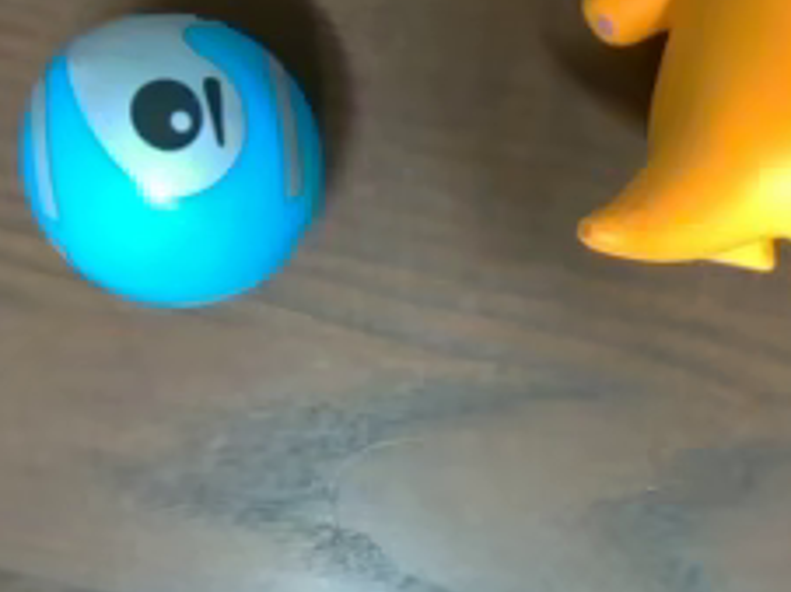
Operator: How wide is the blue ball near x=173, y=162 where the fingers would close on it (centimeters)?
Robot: around 5.6 cm
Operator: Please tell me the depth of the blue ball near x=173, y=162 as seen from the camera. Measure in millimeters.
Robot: around 208 mm
